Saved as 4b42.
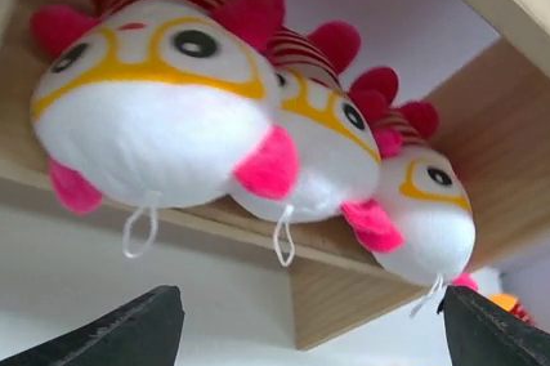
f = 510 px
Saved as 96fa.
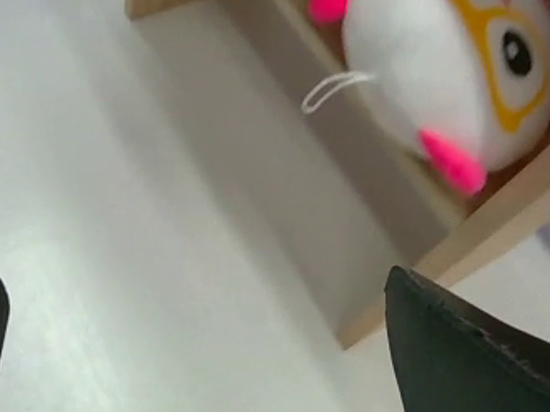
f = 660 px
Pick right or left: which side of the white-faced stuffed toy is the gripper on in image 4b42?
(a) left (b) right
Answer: (a) left
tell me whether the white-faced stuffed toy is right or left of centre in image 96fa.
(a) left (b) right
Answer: (b) right
